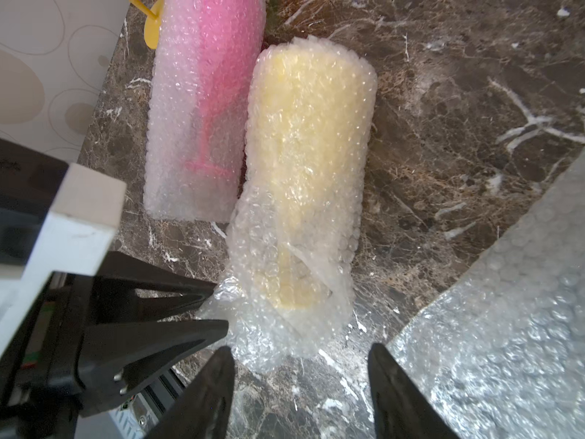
Prompt: How far are the pincers' tips from the bubble wrap sheet at (526, 354)?
Response: 17.2 cm

Prompt: Along the direction of approach, how far does the bubble wrap tube at (283, 297) lie ahead of the tips?
Response: 6.9 cm

Prompt: lateral delta fingertips to the bubble wrap tube at (283, 297)
Response: 1.3 cm left

